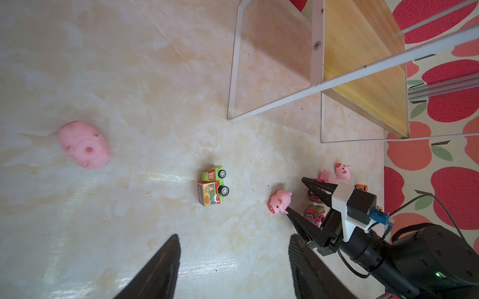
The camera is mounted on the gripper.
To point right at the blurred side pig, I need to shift 14.5 cm left and 1.6 cm up.
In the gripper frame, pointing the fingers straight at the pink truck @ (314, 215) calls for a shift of 16.9 cm right and 19.8 cm down.
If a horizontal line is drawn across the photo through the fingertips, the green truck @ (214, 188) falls above it.
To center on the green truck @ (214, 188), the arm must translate left.
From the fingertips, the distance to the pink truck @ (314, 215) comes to 32.6 cm.
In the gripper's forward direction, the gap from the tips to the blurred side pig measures 8.1 cm.
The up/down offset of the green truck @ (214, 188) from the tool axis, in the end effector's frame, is 6.5 cm down.
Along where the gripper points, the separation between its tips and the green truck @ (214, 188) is 11.9 cm.
